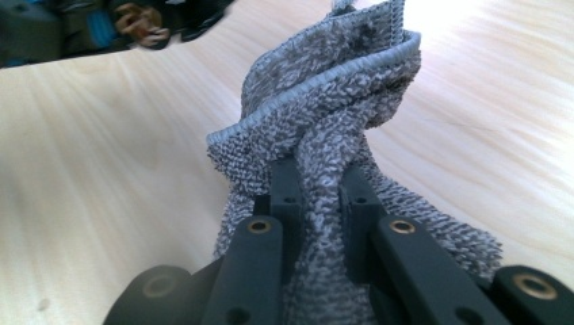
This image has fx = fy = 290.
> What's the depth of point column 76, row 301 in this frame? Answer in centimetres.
The range from the camera to point column 76, row 301 is 15.8 centimeters.
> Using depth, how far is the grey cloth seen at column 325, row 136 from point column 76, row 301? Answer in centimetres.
The direct distance between the grey cloth seen at column 325, row 136 and point column 76, row 301 works out to 16.5 centimeters.
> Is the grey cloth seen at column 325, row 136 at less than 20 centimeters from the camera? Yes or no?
Yes.
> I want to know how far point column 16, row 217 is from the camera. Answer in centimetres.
In this image, the depth of point column 16, row 217 is roughly 19.1 centimeters.
